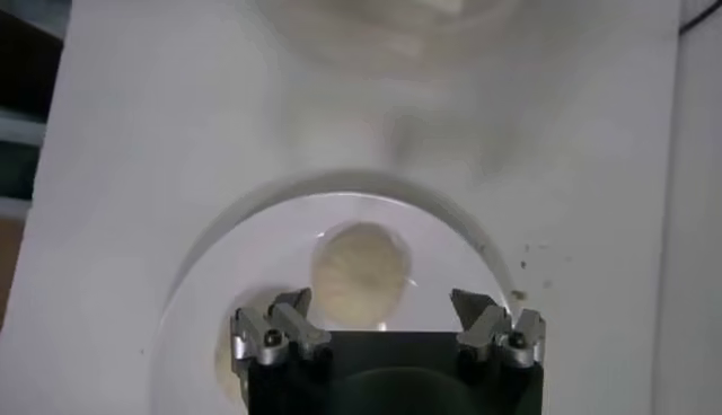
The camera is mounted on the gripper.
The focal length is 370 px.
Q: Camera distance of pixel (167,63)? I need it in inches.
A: 12.5 in
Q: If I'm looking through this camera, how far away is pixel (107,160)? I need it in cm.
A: 30.9 cm
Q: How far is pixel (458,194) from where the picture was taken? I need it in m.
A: 0.338 m
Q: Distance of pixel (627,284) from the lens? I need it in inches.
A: 13.9 in
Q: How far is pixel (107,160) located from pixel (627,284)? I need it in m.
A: 0.486 m
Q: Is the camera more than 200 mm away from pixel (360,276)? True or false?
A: True
